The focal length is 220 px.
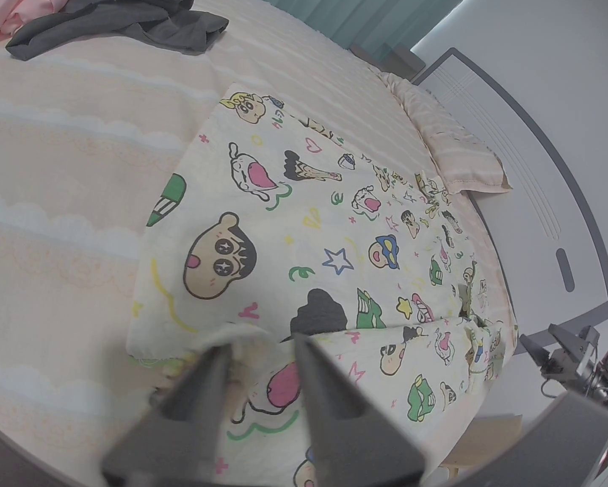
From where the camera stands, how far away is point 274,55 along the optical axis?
300mm

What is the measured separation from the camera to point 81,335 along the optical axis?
0.062m

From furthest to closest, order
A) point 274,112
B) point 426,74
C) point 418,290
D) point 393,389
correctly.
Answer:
1. point 426,74
2. point 418,290
3. point 274,112
4. point 393,389

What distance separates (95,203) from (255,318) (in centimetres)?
10.9

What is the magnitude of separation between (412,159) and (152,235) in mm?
555

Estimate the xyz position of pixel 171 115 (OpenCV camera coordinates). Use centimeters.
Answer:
(-10.0, -10.0, 13.2)

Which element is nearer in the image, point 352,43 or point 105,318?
point 105,318

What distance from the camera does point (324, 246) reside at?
173mm

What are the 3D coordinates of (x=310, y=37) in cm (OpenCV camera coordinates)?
(5.9, -72.0, 58.8)

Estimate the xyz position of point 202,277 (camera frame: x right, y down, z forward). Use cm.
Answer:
(-5.2, 1.8, 10.4)

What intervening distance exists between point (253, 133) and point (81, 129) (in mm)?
138

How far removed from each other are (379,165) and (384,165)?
0.134 ft

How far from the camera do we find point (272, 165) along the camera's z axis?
17.8 cm

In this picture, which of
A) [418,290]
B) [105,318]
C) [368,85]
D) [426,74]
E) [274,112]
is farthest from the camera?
[426,74]

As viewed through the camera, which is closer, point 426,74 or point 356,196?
point 356,196

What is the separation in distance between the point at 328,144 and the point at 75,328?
0.282 metres

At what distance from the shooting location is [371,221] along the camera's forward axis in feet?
0.777

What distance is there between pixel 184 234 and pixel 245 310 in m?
0.053

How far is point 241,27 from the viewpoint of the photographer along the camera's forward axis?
0.956 ft

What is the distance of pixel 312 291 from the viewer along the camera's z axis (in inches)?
5.67

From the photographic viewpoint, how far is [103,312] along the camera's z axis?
73mm

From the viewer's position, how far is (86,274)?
72 mm

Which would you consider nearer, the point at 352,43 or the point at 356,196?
the point at 356,196
